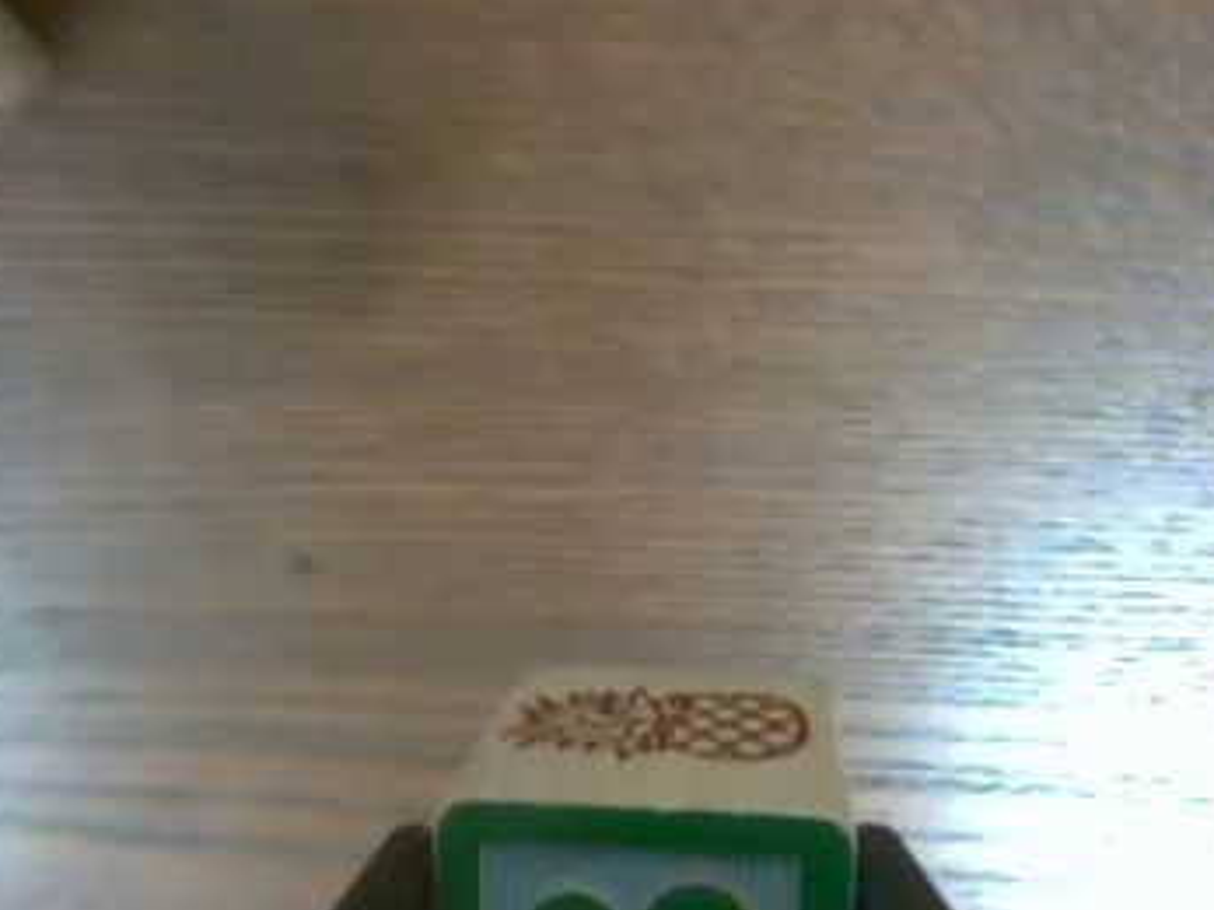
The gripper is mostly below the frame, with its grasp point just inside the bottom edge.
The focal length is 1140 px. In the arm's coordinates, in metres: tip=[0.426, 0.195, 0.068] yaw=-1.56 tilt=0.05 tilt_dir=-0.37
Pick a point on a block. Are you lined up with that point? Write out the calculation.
Block: pixel (641, 824)
Spot straight below the gripper: (629, 516)
Gap right in the image ≈ 0.000 m
Gap up in the image ≈ 0.021 m (measured parallel to the ground, though from here the point appears below the landing spot)
Image right, in the arm's axes = (cos(yaw), sin(yaw)) = (cos(-1.56), sin(-1.56)) = (0.011, -1.000)
Image up, in the arm's axes = (-sin(yaw), cos(yaw)) = (1.000, 0.011)
Move = gap right × image right + gap up × image up = 0.000 × (0.011, -1.000) + 0.021 × (1.000, 0.011) = (0.021, 0.000) m
New position = tip + move = (0.426, 0.195) + (0.021, 0.000) = (0.447, 0.195) m
Distance to move = √(0.021² + 0.000²) = 0.021 m
Lined up (within 0.02 m)? 0.021 ≥ 0.02, so no
